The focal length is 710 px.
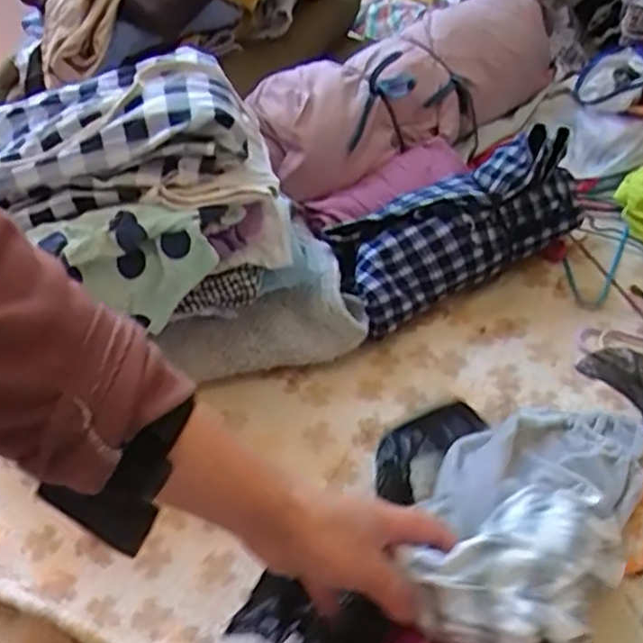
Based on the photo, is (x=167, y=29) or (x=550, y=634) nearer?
(x=550, y=634)

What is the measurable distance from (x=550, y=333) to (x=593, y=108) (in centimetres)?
33.5

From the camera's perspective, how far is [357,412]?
2.207 ft

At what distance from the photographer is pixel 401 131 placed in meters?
0.841

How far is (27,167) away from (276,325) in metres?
0.266

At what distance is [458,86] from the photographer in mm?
852

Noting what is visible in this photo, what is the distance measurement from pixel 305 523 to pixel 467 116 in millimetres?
613

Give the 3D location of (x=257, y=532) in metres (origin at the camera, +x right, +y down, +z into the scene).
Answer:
(-0.038, 0.123, 0.411)

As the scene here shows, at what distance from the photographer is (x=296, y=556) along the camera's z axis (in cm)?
41.0

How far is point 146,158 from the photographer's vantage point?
24.15 inches

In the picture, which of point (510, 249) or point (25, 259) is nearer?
point (25, 259)

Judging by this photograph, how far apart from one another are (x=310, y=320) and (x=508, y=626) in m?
0.351

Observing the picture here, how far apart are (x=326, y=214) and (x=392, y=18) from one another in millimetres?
541

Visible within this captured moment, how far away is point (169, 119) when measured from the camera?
600 mm

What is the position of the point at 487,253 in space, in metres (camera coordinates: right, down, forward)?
(0.168, -0.069, 0.719)

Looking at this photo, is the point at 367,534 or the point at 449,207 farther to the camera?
the point at 449,207

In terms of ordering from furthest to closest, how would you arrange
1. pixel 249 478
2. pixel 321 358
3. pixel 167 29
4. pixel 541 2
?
pixel 541 2 → pixel 167 29 → pixel 321 358 → pixel 249 478

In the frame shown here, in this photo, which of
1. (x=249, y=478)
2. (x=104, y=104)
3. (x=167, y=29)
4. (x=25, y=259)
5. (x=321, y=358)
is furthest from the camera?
(x=167, y=29)

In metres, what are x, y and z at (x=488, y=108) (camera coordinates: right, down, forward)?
(0.217, -0.277, 0.925)

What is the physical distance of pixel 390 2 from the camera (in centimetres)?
118.5

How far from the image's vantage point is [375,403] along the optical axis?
68.1 cm

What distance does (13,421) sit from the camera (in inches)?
13.64

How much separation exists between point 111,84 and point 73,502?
424mm
